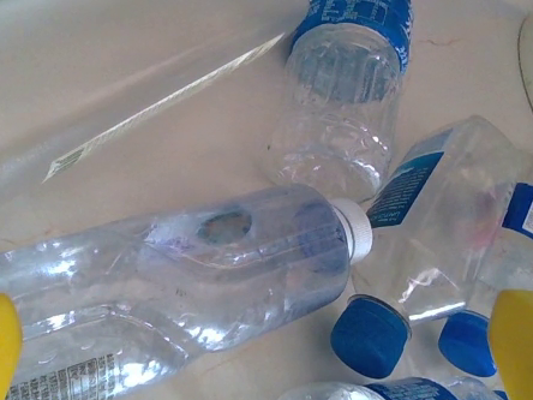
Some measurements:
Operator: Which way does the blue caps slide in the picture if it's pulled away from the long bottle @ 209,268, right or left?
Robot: right
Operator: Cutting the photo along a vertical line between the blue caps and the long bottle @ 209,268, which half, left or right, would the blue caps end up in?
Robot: right
